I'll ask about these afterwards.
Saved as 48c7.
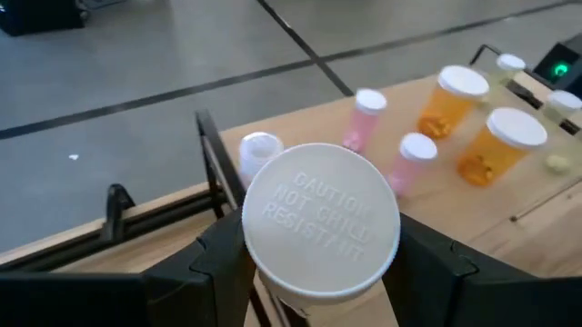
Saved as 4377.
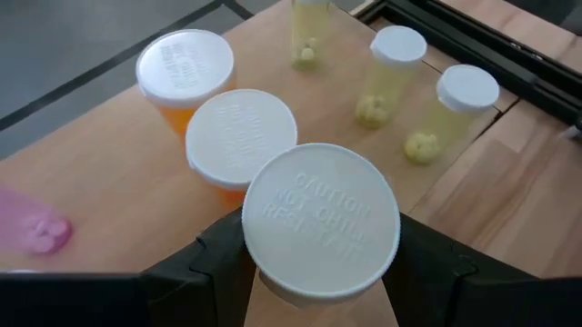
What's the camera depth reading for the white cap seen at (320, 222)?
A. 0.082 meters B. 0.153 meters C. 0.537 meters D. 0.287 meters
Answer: A
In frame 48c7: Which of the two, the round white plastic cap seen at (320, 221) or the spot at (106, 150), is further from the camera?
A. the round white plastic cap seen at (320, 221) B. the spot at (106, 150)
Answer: B
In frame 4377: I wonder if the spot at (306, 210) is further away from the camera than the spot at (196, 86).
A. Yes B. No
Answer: B
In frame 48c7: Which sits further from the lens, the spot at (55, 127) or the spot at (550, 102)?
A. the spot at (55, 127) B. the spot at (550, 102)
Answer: A
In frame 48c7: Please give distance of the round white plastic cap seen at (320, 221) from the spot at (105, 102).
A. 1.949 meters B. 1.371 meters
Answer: A
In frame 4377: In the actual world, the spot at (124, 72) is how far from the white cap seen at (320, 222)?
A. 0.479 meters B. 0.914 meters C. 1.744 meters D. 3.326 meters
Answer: C
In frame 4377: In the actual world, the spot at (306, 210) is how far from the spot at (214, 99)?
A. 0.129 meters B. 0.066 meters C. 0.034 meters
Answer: B
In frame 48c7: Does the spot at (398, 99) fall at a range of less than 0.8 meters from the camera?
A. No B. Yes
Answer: B
